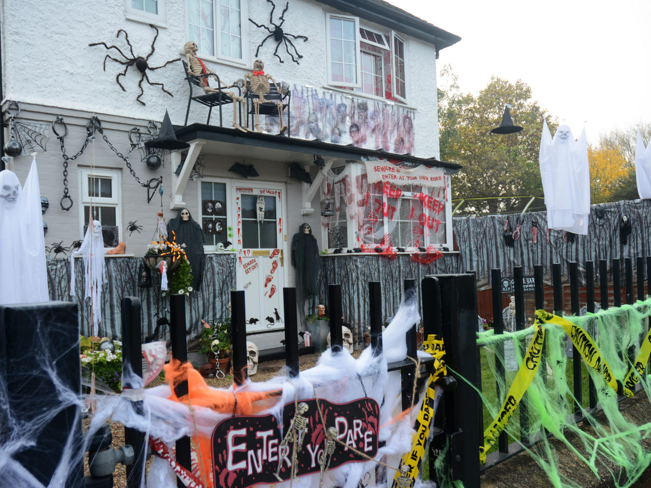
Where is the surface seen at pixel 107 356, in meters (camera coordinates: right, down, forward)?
(-2.30, 1.19, 5.21)

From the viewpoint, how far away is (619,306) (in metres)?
2.79

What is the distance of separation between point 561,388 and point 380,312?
126 cm

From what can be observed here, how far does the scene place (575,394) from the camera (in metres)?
2.41

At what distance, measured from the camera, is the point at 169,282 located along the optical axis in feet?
23.0

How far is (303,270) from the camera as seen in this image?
9.24 metres

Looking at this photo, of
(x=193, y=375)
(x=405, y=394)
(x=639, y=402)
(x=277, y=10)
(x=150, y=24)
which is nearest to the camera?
(x=193, y=375)

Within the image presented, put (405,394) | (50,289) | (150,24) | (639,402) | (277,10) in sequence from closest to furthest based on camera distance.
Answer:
(405,394)
(639,402)
(50,289)
(150,24)
(277,10)

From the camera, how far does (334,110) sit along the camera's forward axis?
31.9 ft

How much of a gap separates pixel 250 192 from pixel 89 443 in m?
7.97

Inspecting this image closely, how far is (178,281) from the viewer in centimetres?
698

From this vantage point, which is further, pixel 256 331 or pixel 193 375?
pixel 256 331

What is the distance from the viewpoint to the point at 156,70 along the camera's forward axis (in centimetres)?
757

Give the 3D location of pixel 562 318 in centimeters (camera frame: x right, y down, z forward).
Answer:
(99, 31, 210)

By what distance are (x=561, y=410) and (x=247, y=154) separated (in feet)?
23.2

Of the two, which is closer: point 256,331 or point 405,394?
point 405,394

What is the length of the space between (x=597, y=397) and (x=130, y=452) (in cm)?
228

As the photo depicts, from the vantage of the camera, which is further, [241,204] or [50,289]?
[241,204]

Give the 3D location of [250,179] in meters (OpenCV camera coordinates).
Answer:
(-1.33, -1.14, 8.79)

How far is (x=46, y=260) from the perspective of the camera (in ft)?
20.6

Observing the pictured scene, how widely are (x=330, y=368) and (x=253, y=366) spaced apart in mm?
5751

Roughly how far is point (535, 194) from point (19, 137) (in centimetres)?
2642

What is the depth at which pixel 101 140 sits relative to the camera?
7015 mm
